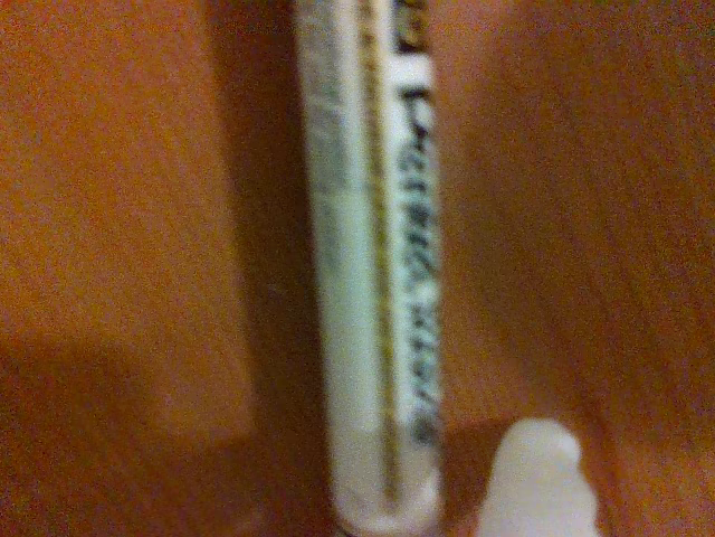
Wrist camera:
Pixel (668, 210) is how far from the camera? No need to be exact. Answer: It's about 0.11 meters away.
